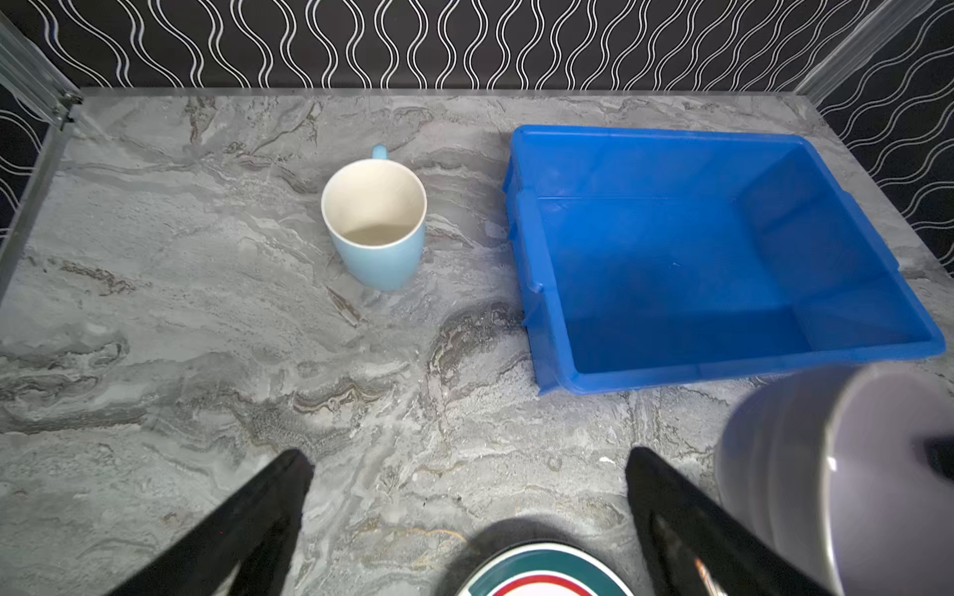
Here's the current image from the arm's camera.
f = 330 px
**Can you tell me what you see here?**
I see an empty blue bin, a mug with a cream interior, and part of a round object with green, white and red rings on a marbled surface, with my dark gripper fingers and a blurry pale object close to the camera.

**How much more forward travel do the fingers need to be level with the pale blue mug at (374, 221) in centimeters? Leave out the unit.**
26.3

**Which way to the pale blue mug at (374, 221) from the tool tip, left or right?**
left

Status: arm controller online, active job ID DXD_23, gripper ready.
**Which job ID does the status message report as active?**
The active job ID is DXD_23.

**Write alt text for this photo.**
A two-tone mug and a blue plastic bin sit on a grey marble-patterned surface, seen from above past dark gripper fingers.

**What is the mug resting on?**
A grey marble-patterned surface

